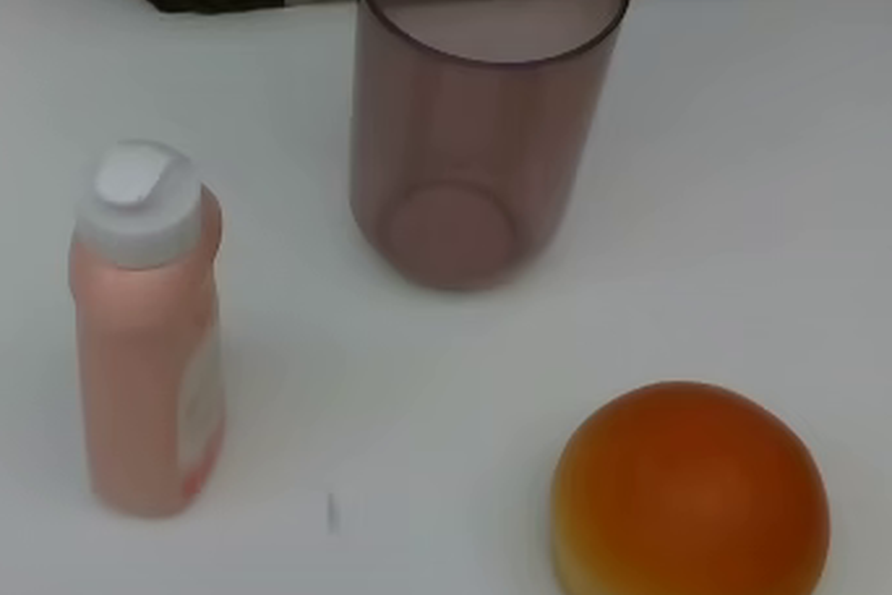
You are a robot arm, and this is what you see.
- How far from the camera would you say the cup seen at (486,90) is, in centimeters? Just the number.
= 38.4
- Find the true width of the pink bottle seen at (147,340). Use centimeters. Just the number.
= 3.3
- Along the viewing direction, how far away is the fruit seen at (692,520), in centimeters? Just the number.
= 36.9
